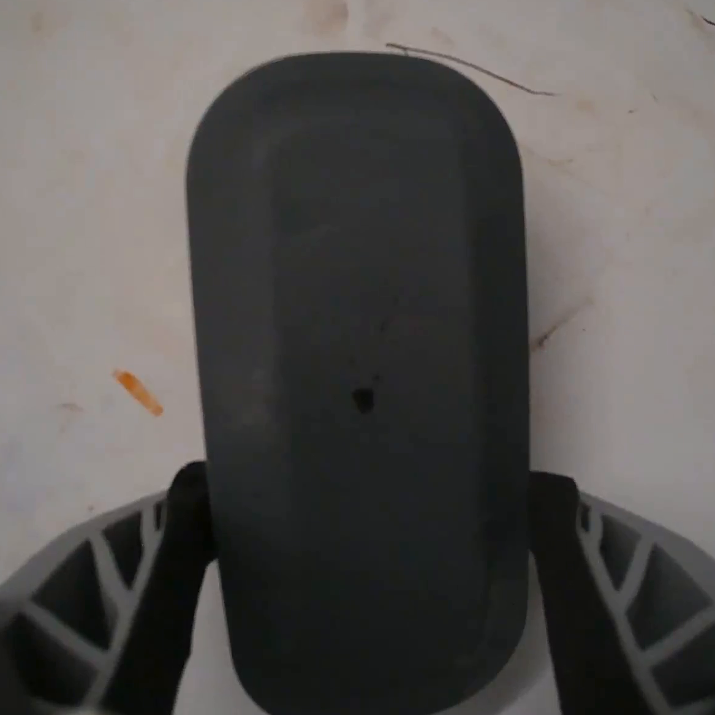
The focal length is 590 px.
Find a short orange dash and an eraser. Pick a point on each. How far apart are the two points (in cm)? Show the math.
Short orange dash: pixel (136, 391), depth ≈ 11.6 cm
Eraser: pixel (358, 322), depth ≈ 9.6 cm
Gap in the image plane ≈ 4.6 cm
Depth gap = 11.6 - 9.6 = 2.0 cm
Straight-line distance = √(gap in the image plane² + depth gap²) = √(4.6² + 2.0²) = 5.0 cm
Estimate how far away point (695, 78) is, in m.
0.133
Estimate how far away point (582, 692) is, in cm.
7.3
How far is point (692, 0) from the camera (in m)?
0.130
